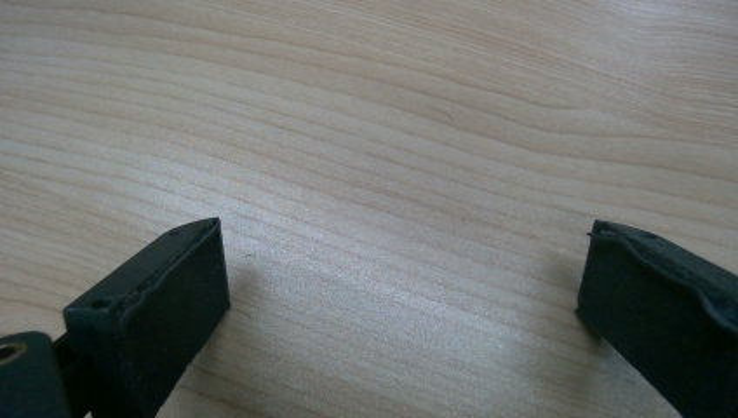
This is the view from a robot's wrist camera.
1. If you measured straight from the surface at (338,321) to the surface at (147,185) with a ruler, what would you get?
7.0 cm.
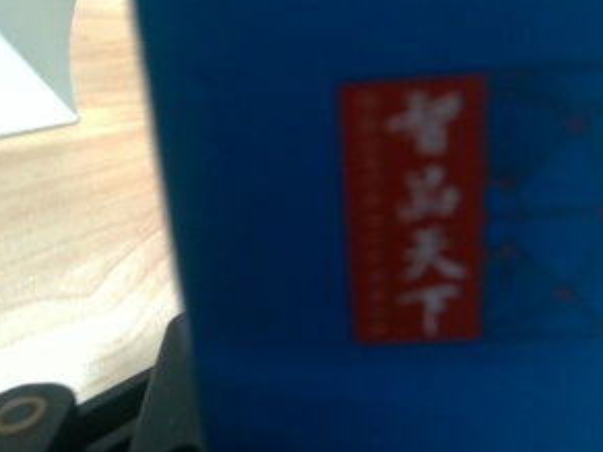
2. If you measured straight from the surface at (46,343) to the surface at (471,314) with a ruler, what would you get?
18.2 cm.
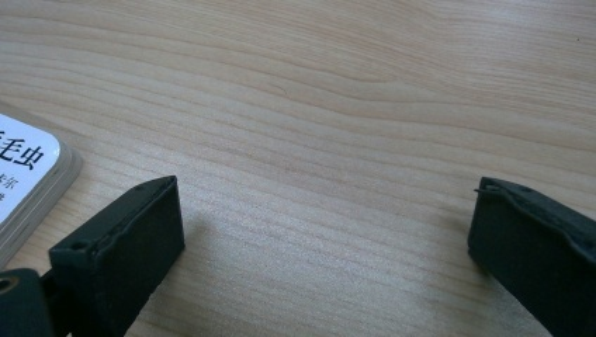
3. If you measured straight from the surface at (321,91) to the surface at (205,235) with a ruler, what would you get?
7.0 cm.
